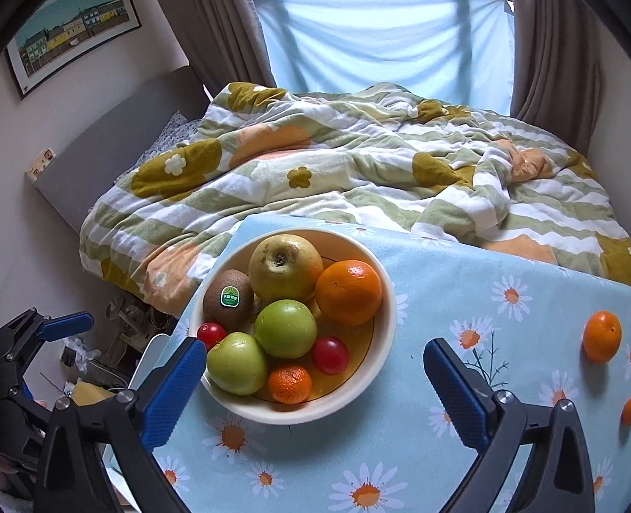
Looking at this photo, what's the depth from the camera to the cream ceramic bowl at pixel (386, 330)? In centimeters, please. Depth: 19.8 cm.
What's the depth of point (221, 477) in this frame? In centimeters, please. I'd say 16.5 cm.
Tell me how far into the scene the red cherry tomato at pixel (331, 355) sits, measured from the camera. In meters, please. 0.198 m.
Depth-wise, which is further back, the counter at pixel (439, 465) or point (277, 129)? Looks like point (277, 129).
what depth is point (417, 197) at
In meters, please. Depth: 0.588 m.
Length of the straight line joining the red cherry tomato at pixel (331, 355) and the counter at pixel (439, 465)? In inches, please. About 5.5 in.
